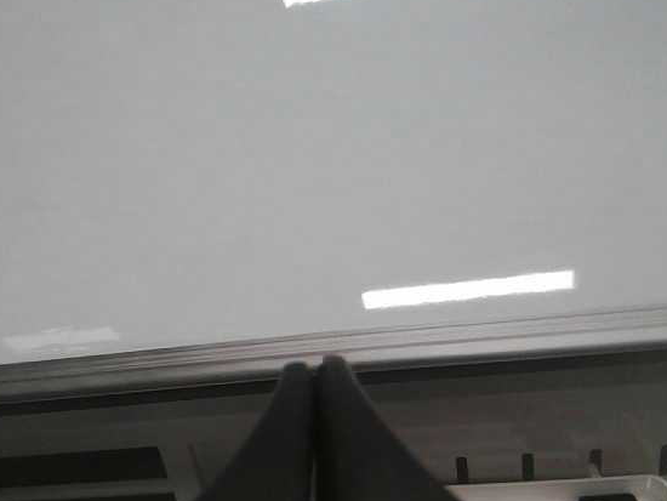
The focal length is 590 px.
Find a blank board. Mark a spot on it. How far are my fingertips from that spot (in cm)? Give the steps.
Where the fingertips would meet: at (321, 403), depth ≈ 11.7 cm
Blank board: at (290, 146), depth ≈ 32.1 cm
Ahead = object depth − fingertip depth = 32.1 − 11.7 = 20.4 cm
Right of the fingertips ≈ -1.6 cm
Down from the fingertips ≈ -8.4 cm
Straight-line distance = √(ahead² + right² + down²) = √(20.4² + (-1.6)² + (-8.4)²) = 22.1 cm
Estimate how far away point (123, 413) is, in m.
0.350
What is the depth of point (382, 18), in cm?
31.7
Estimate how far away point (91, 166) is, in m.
0.342
